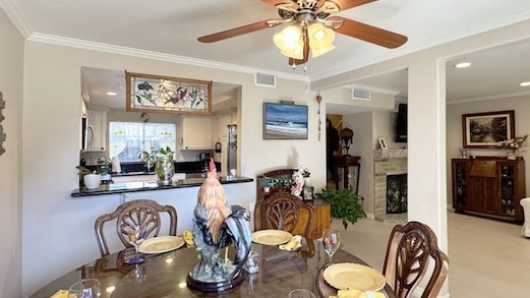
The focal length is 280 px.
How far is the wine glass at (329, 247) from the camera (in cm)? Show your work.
Edges: (328, 229), (332, 261)
Actual size ≈ 18.3 cm
Size in pixels = sqrt((332 - 328)^2 + (261 - 229)^2) = 32 px
Distance from the camera = focal length * actual size / size in pixels = 280 * 18.3 / 32 = 160.1 cm
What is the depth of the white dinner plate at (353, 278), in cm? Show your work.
Edges: (322, 274), (384, 277)
Actual size ≈ 31.1 cm
Size in pixels = sqrt((384 - 322)^2 + (277 - 274)^2) = 62 px
Distance from the camera = focal length * actual size / size in pixels = 280 * 31.1 / 62 = 140.5 cm
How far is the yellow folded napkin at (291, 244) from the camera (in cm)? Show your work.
Edges: (280, 249), (301, 236)
Actual size ≈ 16.4 cm
Size in pixels = sqrt((301 - 280)^2 + (249 - 236)^2) = 25 px
Distance from the camera = focal length * actual size / size in pixels = 280 * 16.4 / 25 = 183.7 cm
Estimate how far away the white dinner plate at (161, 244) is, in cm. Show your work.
Edges: (138, 249), (184, 239)
Actual size ≈ 31.7 cm
Size in pixels = sqrt((184 - 138)^2 + (249 - 239)^2) = 47 px
Distance from the camera = focal length * actual size / size in pixels = 280 * 31.7 / 47 = 188.9 cm
